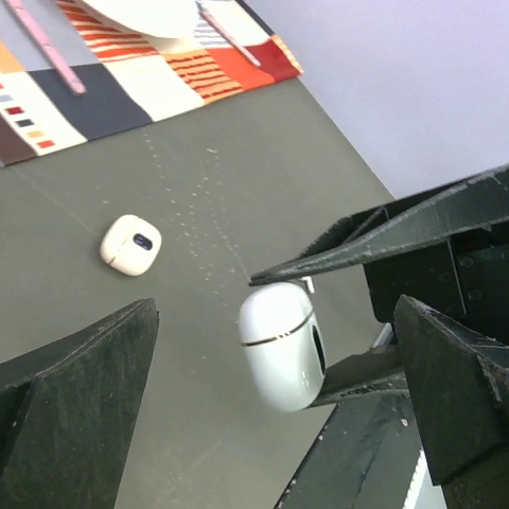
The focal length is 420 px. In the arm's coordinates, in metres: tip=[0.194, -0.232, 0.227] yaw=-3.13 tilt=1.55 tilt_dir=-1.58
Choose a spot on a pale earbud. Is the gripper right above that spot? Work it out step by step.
Pale earbud: at (281, 339)
Going straight down, the gripper lands at: (274, 308)
Gap right in the image ~ -0.001 m
Gap up in the image ~ -0.015 m
Image right, in the arm's axes = (cos(yaw), sin(yaw)) = (cos(-3.13), sin(-3.13)) = (-1.000, -0.012)
Image up, in the arm's axes = (-sin(yaw), cos(yaw)) = (0.012, -1.000)
Move = gap right * image right + gap up * image up = -0.001 * (-1.000, -0.012) + (-0.015) * (0.012, -1.000) = (0.001, 0.015) m
New position = tip + move = (0.194, -0.232) + (0.001, 0.015) = (0.195, -0.217) m
Distance to move = sqrt(0.001**2 + 0.015**2) = 0.015 m
Lined up (within 0.02 m)? 0.015 < 0.02, so yes
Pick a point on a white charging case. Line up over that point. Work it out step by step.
White charging case: at (133, 243)
Going straight down, the gripper lands at: (274, 308)
Gap right in the image ~ -0.020 m
Gap up in the image ~ 0.147 m
Image right, in the arm's axes = (cos(yaw), sin(yaw)) = (cos(-3.13), sin(-3.13)) = (-1.000, -0.012)
Image up, in the arm's axes = (-sin(yaw), cos(yaw)) = (0.012, -1.000)
Move = gap right * image right + gap up * image up = -0.020 * (-1.000, -0.012) + 0.147 * (0.012, -1.000) = (0.022, -0.147) m
New position = tip + move = (0.194, -0.232) + (0.022, -0.147) = (0.216, -0.379) m
Distance to move = sqrt(0.022**2 + (-0.147)**2) = 0.149 m
Lined up before moving (within 0.02 m)? 0.149 >= 0.02, so no
